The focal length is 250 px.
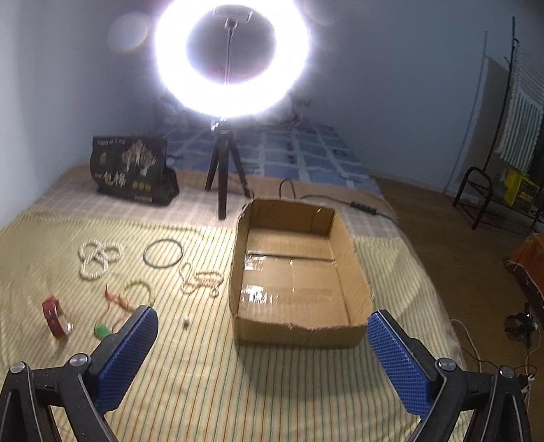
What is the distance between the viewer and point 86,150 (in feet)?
2.252

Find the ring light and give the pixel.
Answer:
(232, 45)

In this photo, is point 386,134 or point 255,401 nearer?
point 255,401

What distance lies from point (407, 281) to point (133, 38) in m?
1.269

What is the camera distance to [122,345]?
0.070 m

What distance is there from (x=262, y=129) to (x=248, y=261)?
38.37 inches

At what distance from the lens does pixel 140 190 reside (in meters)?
0.509

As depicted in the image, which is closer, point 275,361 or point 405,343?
point 405,343

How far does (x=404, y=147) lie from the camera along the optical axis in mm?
1715

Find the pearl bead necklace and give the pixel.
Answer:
[98,257]

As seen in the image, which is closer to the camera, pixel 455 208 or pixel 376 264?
pixel 376 264

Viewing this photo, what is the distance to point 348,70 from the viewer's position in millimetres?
1439

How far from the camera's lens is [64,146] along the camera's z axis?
56.7 centimetres

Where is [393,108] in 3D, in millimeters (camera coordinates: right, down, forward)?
(883, -817, 1558)

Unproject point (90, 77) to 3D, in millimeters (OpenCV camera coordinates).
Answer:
(-608, -502, 596)

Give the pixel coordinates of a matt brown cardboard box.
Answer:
(300,277)

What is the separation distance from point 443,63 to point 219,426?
2.207 m

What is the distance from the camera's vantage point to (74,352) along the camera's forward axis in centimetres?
22.1

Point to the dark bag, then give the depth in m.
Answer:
[133, 170], 0.498 m

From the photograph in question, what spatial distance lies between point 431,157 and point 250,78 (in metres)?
1.883

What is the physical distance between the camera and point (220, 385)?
9.30 inches
